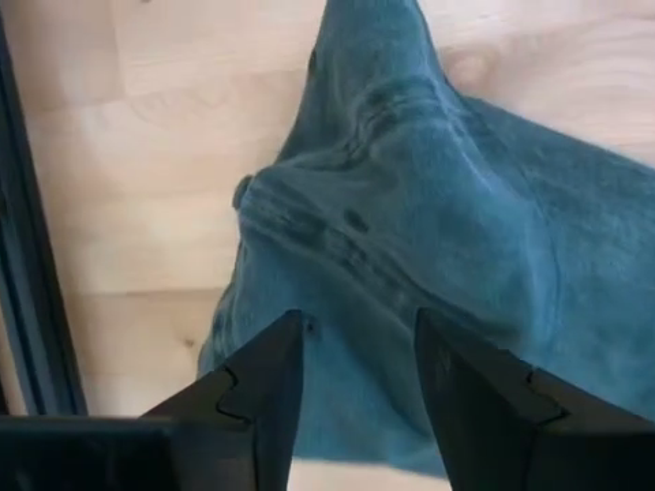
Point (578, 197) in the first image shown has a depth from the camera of 0.163m.
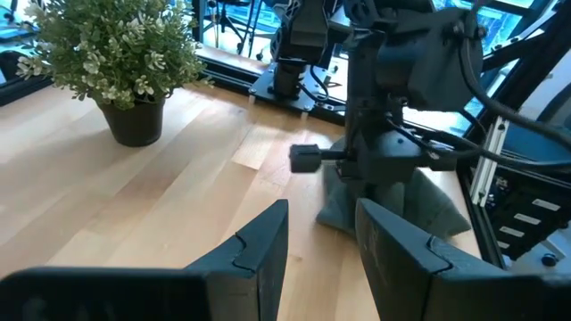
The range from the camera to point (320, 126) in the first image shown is 0.168m.
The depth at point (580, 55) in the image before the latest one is 0.167m.
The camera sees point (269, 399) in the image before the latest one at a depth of 0.064m.
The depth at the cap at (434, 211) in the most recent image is 0.390m.
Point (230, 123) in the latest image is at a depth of 0.512m.
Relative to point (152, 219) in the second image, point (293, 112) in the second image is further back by 0.248m.
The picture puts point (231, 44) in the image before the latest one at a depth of 0.180m.
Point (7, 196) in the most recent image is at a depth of 0.320m.
